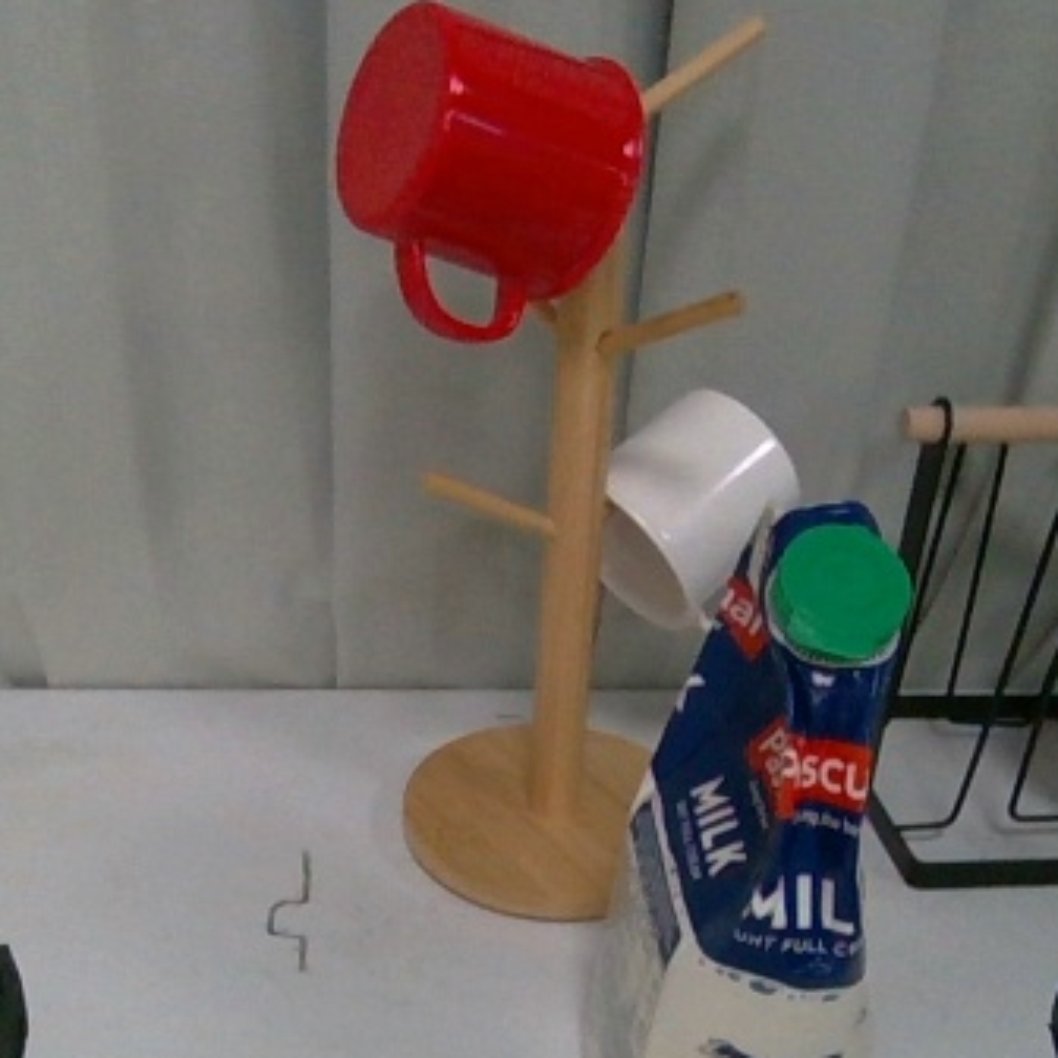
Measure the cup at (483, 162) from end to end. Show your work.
Actual size ≈ 8.3 cm
Edge pixels: (429, 328), (525, 38)
Size in the image = √((525 − 429)² + (328 − 38)²) = 305 px
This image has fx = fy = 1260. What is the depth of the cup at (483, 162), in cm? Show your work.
Distance from the camera = focal length × actual size ÷ size in the image = 1260 × 8.3 ÷ 305 = 34.3 cm
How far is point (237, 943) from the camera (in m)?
0.478
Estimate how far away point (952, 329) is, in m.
0.522
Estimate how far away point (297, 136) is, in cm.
46.8
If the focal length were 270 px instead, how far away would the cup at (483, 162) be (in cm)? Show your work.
Distance from the camera = focal length × actual size ÷ size in the image = 270 × 8.3 ÷ 305 = 7.3 cm
